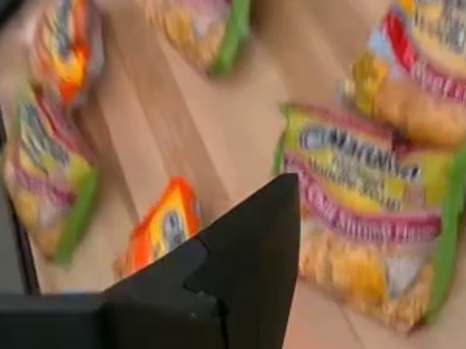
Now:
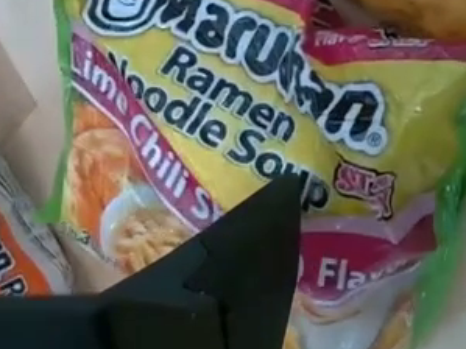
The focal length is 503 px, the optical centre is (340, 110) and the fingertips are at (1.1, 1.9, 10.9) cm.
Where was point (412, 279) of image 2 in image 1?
[433, 250]
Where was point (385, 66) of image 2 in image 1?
[420, 156]
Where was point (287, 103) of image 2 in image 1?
[383, 172]
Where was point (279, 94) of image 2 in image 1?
[380, 169]
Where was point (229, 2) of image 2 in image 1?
[358, 138]
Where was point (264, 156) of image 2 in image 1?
[374, 193]
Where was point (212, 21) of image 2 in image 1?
[351, 145]
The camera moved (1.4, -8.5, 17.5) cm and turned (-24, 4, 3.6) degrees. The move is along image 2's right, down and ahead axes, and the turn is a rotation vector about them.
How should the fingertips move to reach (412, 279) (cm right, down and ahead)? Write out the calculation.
Same point in image 1: (433, 250)
Lens distortion: small
Corrected for the turn = (433, 250) rotated by (24, -4, -3.6) degrees = (397, 30)
Shift in y = 30 - 279 = -249 px
Pixels from centre = 30 - 110 = -80 px
Depth = (focal length · move down - pixels from centre · move ahead) / shift = (503 · (-8.5) - (-80) · 17.5) / (-249) = (-4275.5 - (-1400)) / (-249) = -2875.5 / (-249) = 11.5 cm
Right of the camera = (x - centre x) · depth / focal length = (412 - 340) · 11.5 / 503 = 1.6 cm
Down from the camera = (y - centre y) · depth / focal length = (279 - 110) · 11.5 / 503 = 3.9 cm
Offset = (right, down, depth) - fingertips = (1.6, 3.9, 11.5) - (1.1, 1.9, 10.9) = (0.5, 2.0, 0.6) cm
Would the fingertips close on that exact spot? no
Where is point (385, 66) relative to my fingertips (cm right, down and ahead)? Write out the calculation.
Same point in image 1: (420, 156)
Lens distortion: small
Corrected for the turn = (420, 156) rotated by (24, -4, -3.6) degrees = (383, -65)
Shift in y = -65 - 66 = -131 px
Pixels from centre = -65 - 110 = -175 px
Depth = (focal length · move down - pixels from centre · move ahead) / shift = (503 · (-8.5) - (-175) · 17.5) / (-131) = (-4275.5 - (-3062.5)) / (-131) = -1213 / (-131) = 9.3 cm
Right of the camera = (x - centre x) · depth / focal length = (385 - 340) · 9.3 / 503 = 0.8 cm
Down from the camera = (y - centre y) · depth / focal length = (66 - 110) · 9.3 / 503 = -0.8 cm
Offset = (right, down, depth) - fingertips = (0.8, -0.8, 9.3) - (1.1, 1.9, 10.9) = (-0.3, -2.7, -1.6) cm
Would the fingertips close on that exact spot? no
